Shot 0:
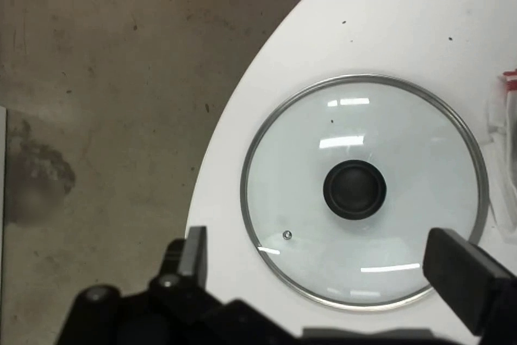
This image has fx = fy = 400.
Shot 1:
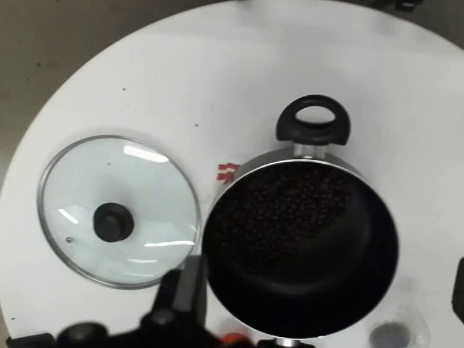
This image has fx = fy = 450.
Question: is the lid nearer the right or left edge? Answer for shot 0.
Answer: Right.

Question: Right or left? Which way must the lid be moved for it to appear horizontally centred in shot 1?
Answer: Right.

